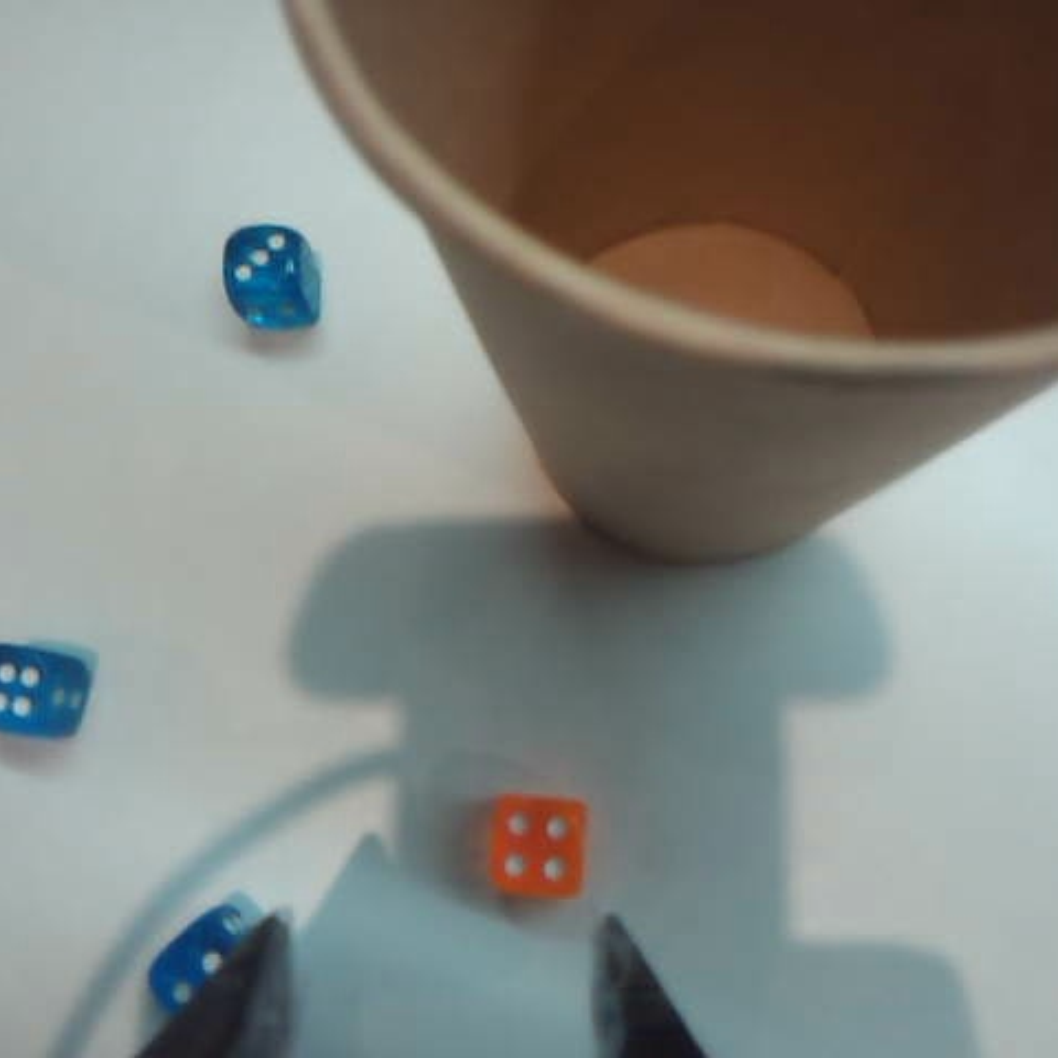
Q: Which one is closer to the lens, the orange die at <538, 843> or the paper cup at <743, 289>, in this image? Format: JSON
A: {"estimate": "orange die"}
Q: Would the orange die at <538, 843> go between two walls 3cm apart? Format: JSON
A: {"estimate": true}
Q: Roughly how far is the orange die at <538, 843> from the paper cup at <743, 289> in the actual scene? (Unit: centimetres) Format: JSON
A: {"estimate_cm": 8.5}
